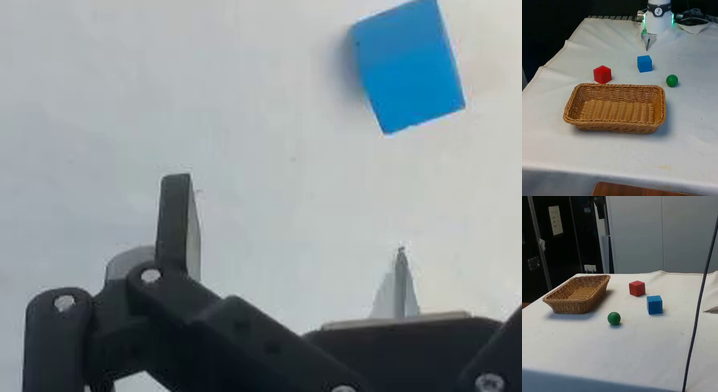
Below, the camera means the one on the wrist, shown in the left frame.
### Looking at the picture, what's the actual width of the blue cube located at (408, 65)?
Looks like 5.0cm.

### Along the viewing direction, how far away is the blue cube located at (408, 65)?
That's 53.9cm.

